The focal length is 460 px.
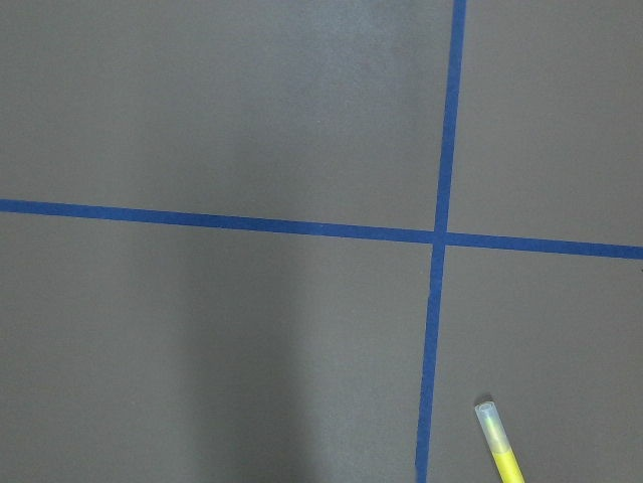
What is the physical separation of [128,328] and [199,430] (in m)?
0.099

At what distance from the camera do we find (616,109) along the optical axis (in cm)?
36.3

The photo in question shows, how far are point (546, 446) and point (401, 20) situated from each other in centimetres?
35.5

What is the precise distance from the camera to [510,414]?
36.5 centimetres

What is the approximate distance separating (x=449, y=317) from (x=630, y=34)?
264 mm

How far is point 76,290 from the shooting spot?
0.371 m

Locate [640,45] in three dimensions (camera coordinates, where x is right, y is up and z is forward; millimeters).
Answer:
(251, 153, 363)

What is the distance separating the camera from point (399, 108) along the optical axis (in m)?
0.366

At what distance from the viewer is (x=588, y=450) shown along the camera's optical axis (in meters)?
0.363

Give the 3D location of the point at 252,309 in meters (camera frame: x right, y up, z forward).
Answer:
(-0.055, -0.055, 0.369)

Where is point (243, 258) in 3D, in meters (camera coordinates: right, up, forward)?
(-0.062, -0.015, 0.369)

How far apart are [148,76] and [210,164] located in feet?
0.283

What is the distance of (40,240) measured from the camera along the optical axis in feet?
1.219

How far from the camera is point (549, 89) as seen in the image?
14.33 inches

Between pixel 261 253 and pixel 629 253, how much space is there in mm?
289

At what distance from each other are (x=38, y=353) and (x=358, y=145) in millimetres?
305

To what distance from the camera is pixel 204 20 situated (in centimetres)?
37.0

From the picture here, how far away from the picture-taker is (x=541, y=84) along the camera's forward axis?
14.33 inches
